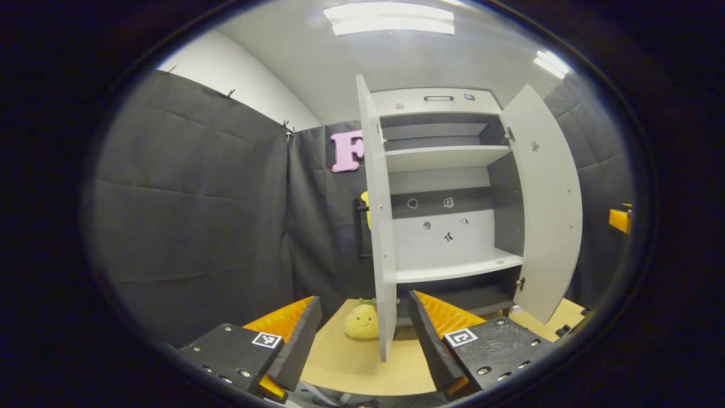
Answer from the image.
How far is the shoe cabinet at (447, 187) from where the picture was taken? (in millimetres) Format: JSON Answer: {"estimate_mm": 704}
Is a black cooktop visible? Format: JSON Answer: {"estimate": false}
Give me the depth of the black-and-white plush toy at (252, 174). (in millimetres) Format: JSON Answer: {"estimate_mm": null}
